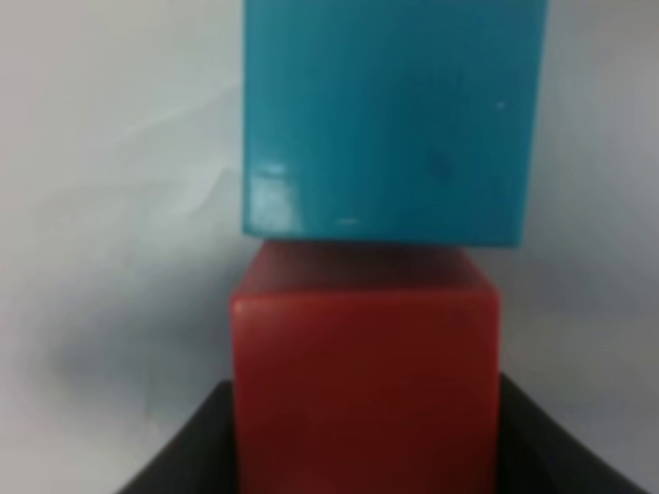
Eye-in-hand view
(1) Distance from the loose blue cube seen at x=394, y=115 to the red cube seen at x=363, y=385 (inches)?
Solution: 1.5
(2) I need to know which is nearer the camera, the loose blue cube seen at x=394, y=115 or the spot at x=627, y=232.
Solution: loose blue cube seen at x=394, y=115
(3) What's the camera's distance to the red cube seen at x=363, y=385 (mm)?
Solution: 92
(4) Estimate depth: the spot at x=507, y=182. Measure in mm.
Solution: 87
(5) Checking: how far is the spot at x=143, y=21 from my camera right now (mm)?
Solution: 119
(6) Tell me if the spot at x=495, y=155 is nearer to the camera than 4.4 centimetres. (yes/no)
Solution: no
